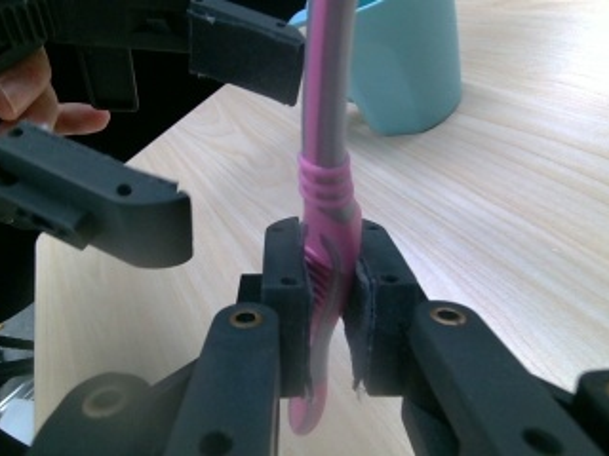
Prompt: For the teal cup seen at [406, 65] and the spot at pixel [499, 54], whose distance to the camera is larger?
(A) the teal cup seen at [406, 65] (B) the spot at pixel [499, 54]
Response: B

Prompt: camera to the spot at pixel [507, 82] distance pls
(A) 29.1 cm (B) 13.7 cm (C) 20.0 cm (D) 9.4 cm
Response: A

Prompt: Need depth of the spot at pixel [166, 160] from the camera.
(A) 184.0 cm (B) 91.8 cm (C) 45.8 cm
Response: C

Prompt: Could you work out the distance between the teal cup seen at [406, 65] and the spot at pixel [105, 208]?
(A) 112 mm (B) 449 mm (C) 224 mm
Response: C

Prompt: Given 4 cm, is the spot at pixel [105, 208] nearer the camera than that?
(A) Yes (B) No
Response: B

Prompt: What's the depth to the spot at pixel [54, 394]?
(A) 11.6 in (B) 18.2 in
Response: A

